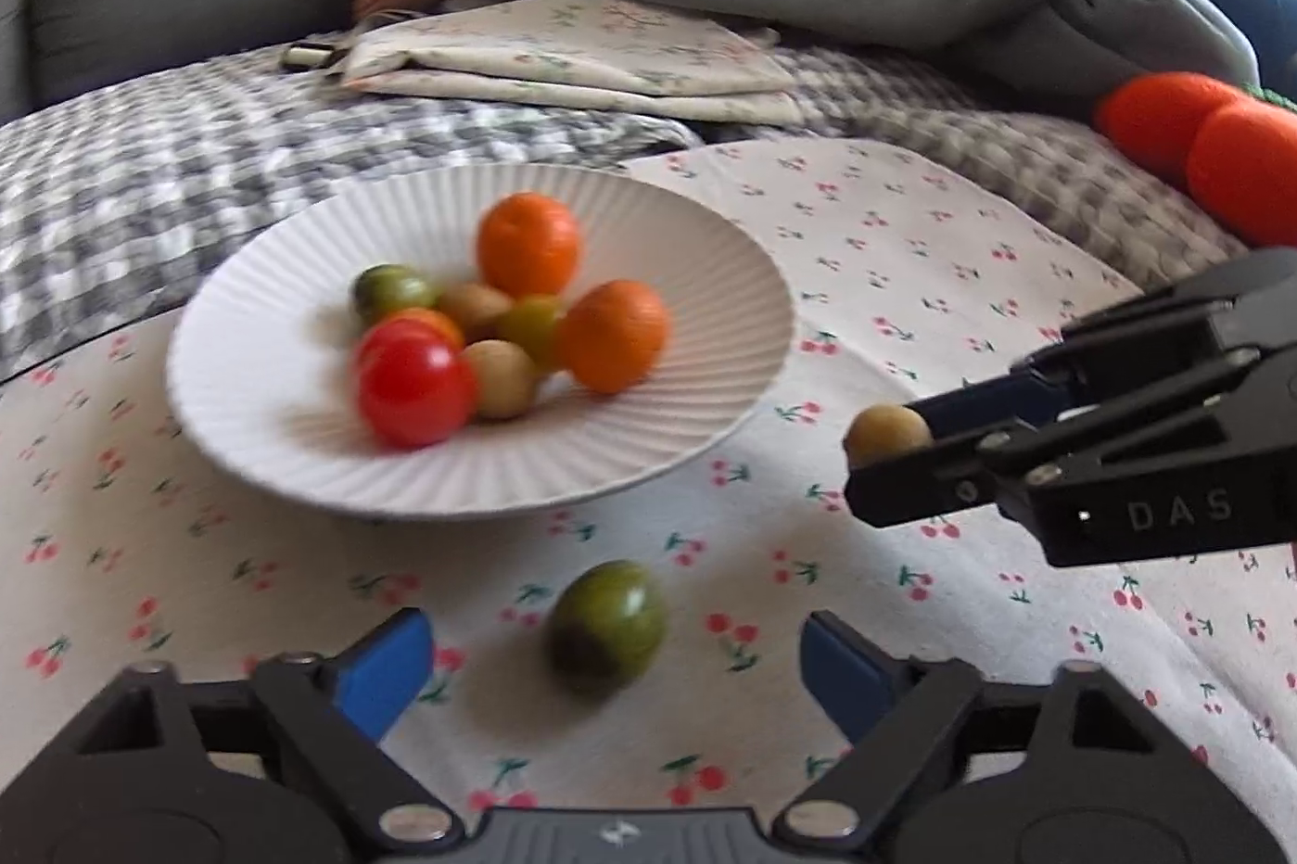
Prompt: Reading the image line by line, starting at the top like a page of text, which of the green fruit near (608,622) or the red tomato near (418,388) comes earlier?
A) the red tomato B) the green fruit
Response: A

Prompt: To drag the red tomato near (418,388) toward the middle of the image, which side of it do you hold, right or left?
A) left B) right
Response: B

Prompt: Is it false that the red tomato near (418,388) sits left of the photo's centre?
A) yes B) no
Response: B

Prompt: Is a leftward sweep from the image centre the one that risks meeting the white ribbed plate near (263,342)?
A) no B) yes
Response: B

